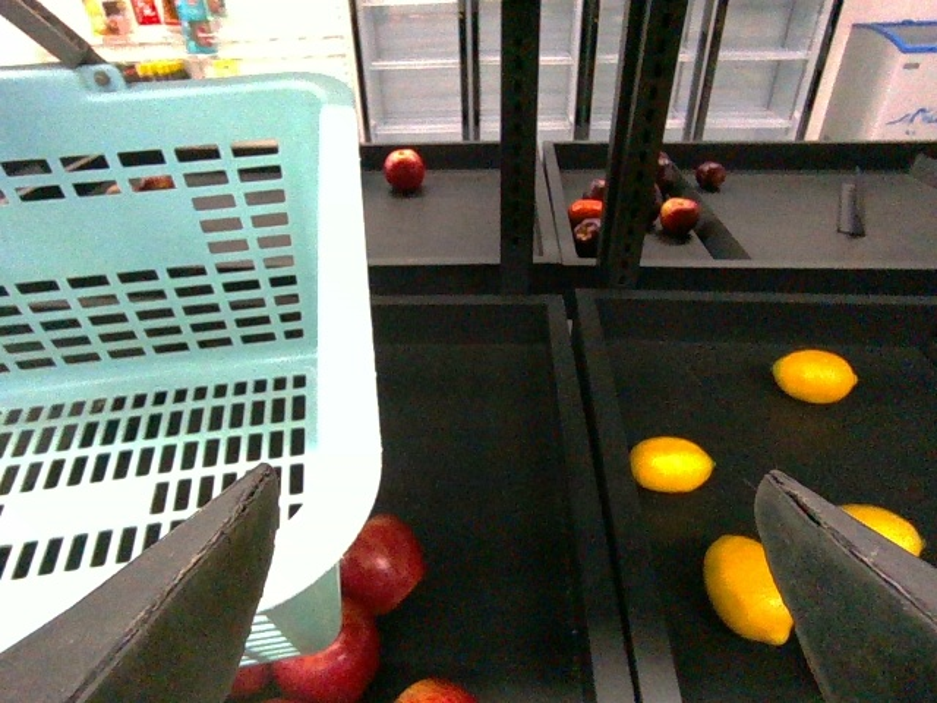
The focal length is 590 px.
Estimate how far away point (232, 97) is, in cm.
30.8
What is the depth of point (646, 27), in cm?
66.7
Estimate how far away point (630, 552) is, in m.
0.491
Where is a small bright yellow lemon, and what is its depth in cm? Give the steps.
Position in the image: (811, 374)
Endpoints: (814, 350), (814, 403)
Size in the image = 403 − 350 = 53 px
True size ≈ 6.7 cm
Distance from the camera = focal length × true size / size in the image = 590 × 6.7 / 53 = 74.6 cm
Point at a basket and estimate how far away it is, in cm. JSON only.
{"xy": [186, 344], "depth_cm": 42.7}
